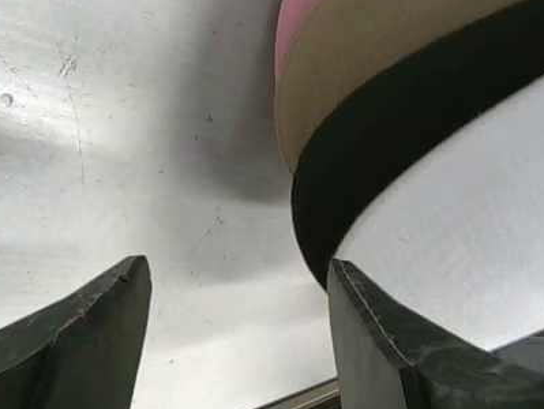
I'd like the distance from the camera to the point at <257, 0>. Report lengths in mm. 201
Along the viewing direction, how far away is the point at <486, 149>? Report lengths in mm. 142
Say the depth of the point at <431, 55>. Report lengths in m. 0.146
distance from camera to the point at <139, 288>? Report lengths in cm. 14.1
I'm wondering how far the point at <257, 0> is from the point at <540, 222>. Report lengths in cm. 12.5
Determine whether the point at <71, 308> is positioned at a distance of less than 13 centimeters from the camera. yes
